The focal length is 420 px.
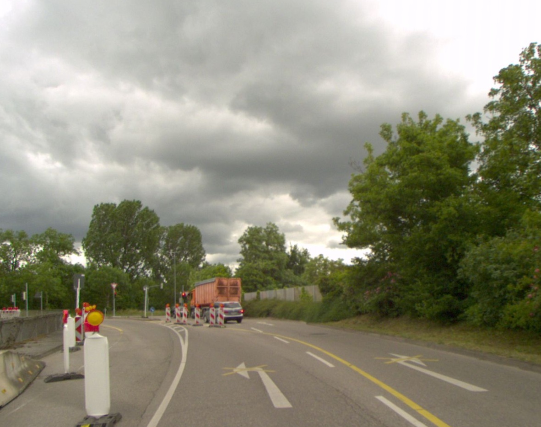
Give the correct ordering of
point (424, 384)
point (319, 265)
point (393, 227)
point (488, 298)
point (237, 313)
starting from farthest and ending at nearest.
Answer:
1. point (319, 265)
2. point (237, 313)
3. point (393, 227)
4. point (488, 298)
5. point (424, 384)

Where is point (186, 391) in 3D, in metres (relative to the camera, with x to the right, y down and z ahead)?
(-1.67, 3.46, 7.71)

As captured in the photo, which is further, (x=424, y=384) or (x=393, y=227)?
(x=393, y=227)

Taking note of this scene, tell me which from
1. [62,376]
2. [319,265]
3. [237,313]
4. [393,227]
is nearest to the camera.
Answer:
[62,376]

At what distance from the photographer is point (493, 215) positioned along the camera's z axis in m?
14.6

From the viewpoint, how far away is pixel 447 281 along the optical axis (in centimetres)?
1535

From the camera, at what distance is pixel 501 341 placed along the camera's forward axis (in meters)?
11.6

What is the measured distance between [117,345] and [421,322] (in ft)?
40.9

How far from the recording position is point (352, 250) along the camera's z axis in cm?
2048

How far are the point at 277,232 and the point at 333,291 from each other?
137ft

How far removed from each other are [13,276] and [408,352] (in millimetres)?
77565

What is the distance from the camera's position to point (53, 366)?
11.7m

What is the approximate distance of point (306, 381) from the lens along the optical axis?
8227 mm

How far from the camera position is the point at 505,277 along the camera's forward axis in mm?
10718

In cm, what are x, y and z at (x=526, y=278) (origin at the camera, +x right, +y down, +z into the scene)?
(655, 165, 1041)

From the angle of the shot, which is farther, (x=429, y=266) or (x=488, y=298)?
(x=429, y=266)

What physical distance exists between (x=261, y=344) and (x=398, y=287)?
6779 mm

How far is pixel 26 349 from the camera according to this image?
47.5ft

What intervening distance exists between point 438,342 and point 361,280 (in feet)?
26.6

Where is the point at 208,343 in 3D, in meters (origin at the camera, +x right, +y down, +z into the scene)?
(-2.58, 5.37, 16.77)

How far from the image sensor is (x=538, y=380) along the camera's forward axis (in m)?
7.10

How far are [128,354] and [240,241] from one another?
55.2 m

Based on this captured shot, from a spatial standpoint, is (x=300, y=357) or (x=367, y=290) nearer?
(x=300, y=357)
